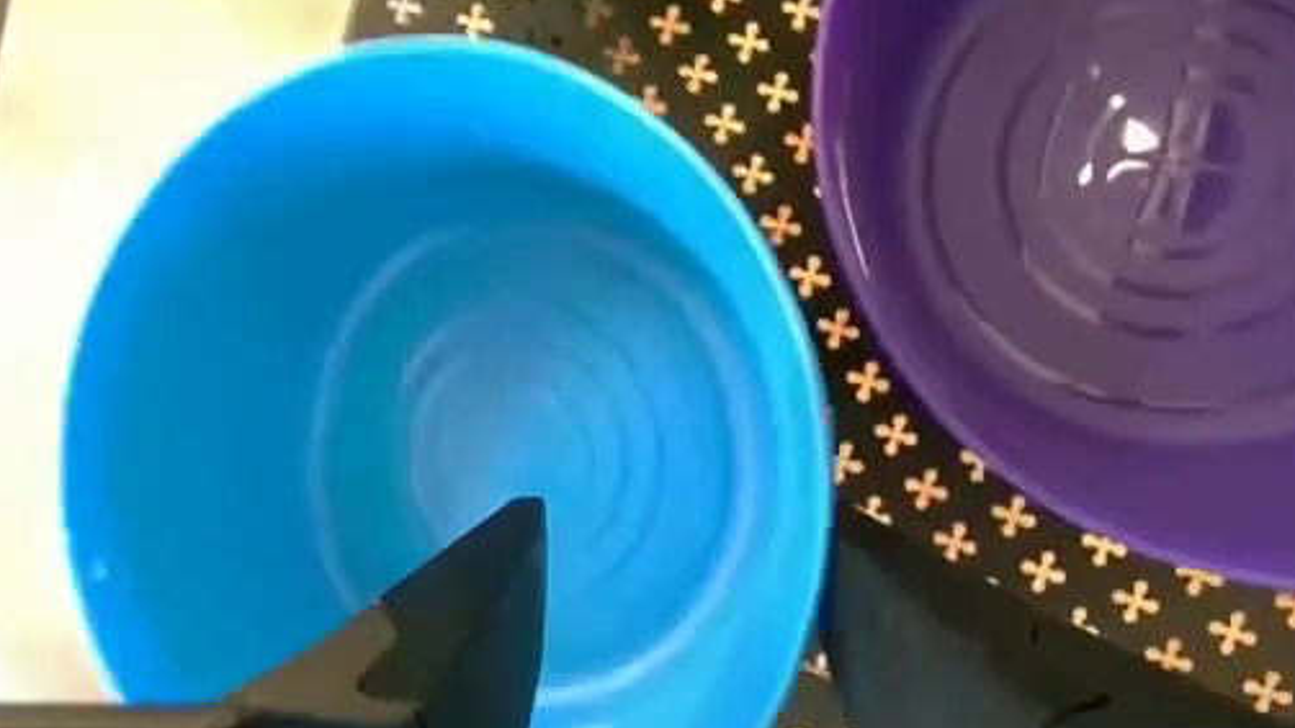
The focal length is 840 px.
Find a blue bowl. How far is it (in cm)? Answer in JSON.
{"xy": [433, 371], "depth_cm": 14.6}
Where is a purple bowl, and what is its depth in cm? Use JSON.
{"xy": [1152, 214], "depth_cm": 13.8}
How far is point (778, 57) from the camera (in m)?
0.152
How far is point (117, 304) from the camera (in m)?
0.114
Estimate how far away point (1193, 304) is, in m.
0.137
